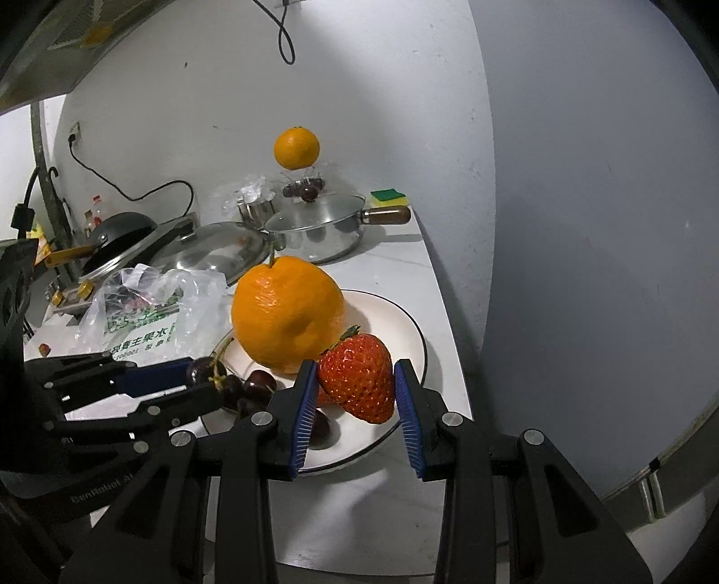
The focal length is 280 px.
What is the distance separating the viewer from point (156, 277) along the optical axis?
35.4 centimetres

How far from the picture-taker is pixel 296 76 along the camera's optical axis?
0.502 metres

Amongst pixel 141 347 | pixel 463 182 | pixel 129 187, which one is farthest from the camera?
pixel 129 187

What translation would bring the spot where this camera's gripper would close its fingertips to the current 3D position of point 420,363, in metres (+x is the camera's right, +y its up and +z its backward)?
(0.043, -0.011, -0.052)

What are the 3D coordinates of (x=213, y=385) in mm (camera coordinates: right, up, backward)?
(-80, -52, -136)

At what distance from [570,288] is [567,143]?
0.538 feet

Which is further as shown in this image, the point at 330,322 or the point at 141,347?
the point at 141,347

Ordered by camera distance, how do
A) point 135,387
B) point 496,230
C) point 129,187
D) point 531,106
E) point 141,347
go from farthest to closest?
point 129,187 > point 496,230 > point 141,347 > point 531,106 > point 135,387

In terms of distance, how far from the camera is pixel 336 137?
587mm

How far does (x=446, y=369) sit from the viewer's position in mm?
210

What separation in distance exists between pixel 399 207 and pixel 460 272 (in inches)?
17.47

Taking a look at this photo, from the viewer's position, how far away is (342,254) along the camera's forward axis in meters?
0.412

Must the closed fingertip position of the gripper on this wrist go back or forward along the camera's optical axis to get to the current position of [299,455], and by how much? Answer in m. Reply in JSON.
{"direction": "back", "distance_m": 0.058}

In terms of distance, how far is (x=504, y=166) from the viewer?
366 millimetres

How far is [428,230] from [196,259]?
0.552 m

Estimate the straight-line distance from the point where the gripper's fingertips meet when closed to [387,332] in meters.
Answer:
0.111

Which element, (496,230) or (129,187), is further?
(129,187)

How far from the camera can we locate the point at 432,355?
22.7 centimetres

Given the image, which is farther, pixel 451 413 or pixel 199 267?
pixel 199 267

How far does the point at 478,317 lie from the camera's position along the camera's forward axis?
0.833m

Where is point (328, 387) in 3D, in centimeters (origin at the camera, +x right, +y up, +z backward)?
(-1.1, -3.9, -11.1)

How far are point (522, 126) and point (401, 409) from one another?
38.3cm

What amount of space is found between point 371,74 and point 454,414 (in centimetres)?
68.4

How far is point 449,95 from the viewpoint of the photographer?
1.637ft

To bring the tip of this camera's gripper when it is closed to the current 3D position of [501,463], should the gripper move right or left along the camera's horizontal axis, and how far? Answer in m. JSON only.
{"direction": "right", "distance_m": 0.041}

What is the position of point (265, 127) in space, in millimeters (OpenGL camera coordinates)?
(-226, 416, -579)

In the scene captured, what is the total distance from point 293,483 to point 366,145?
656 millimetres
